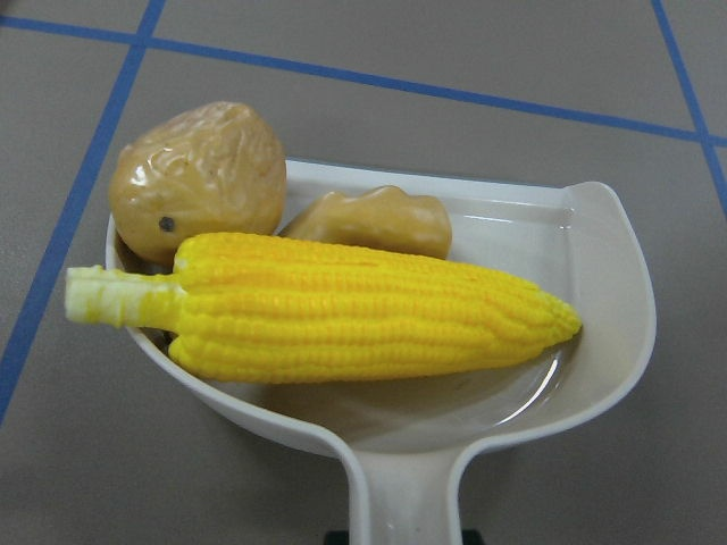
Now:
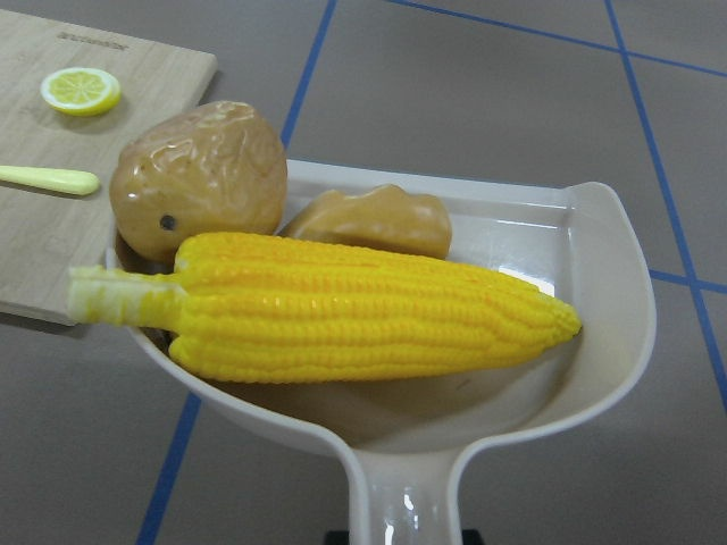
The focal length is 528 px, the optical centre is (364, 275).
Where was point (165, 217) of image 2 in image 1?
moved
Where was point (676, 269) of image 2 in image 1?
[684, 124]
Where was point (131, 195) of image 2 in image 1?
moved
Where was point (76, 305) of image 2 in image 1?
moved
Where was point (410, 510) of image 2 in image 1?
moved
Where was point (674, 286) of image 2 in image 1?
[682, 144]
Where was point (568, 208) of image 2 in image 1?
moved
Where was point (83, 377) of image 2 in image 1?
out of view
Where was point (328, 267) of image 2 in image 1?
moved
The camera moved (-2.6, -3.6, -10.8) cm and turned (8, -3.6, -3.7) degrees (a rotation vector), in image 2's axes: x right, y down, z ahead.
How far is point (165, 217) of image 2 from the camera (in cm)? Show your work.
Match in image 1: it moved, so can't triangulate
Depth: about 19.3 cm
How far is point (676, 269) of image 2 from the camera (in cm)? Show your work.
Match in image 1: (684, 124)
Lens distortion: small
With the camera's turn undone = (684, 124) rotated by (-8, 3.6, 3.7) degrees = (729, 219)
Shift in x = 729 - 676 = 53 px
Pixels from centre = 729 - 364 = 365 px
Depth = (focal length * move right - pixels from centre * move ahead) / shift = (528 * (-2.6) - 365 * (-10.8)) / 53 = (-1372.8 - (-3942)) / 53 = 2569.2 / 53 = 48.5 cm
